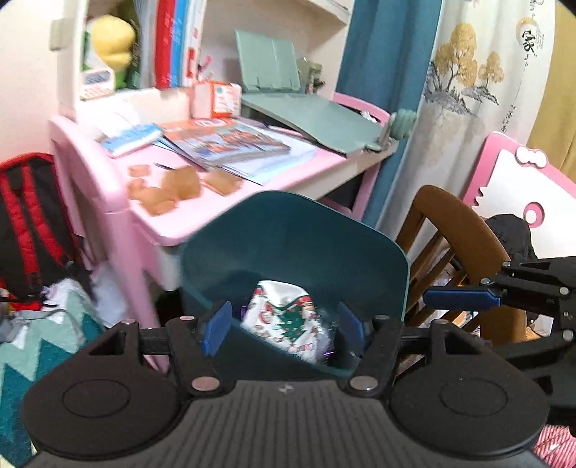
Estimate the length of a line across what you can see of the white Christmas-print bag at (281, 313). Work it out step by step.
Real span ≈ 14.8 cm
Edges: (251, 298), (333, 341)
Apparent span = √((333 − 251)² + (341 − 298)²) = 93 px
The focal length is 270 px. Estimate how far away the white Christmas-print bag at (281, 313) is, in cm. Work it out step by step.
Depth = focal length × real span / apparent span = 270 × 14.8 / 93 = 43.0 cm
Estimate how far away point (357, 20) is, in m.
0.867
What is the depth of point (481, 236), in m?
0.347
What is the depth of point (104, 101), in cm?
38.8
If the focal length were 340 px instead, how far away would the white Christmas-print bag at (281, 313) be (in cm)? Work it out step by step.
Depth = focal length × real span / apparent span = 340 × 14.8 / 93 = 54.1 cm
